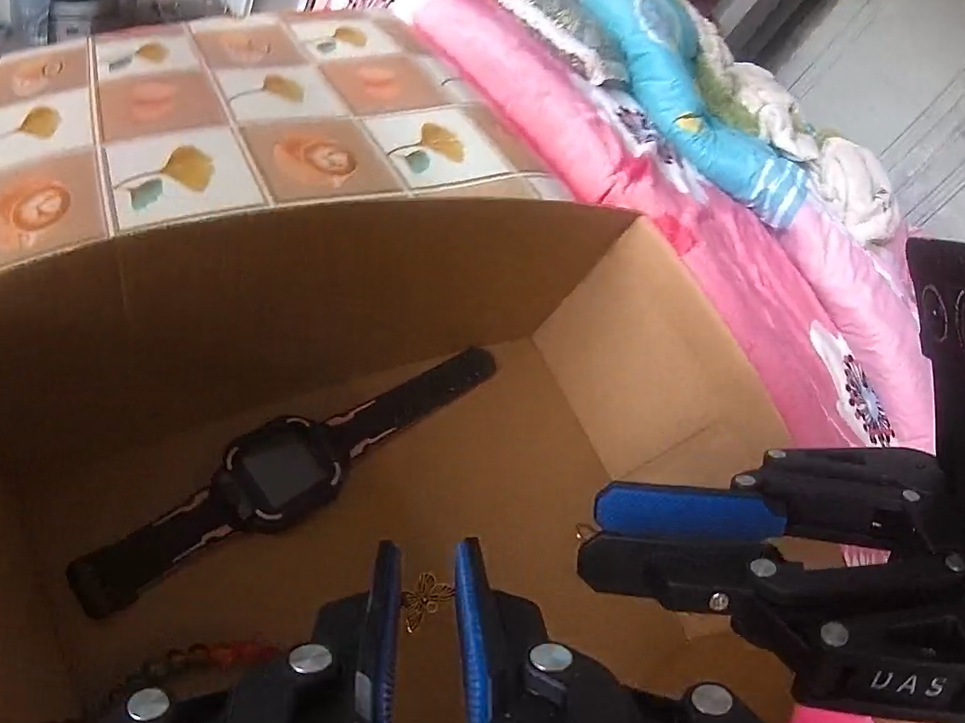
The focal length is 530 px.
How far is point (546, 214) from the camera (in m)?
0.204
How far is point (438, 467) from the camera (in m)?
0.257
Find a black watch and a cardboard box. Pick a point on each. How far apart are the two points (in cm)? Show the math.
Black watch: at (289, 465), depth ≈ 21.6 cm
Cardboard box: at (62, 397), depth ≈ 15.5 cm
Difference across the image ≈ 7.7 cm
Depth difference = 21.6 - 15.5 = 6.1 cm
Distance = √(difference across the image² + depth difference²) = √(7.7² + 6.1²) = 9.8 cm
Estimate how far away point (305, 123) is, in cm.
34.0
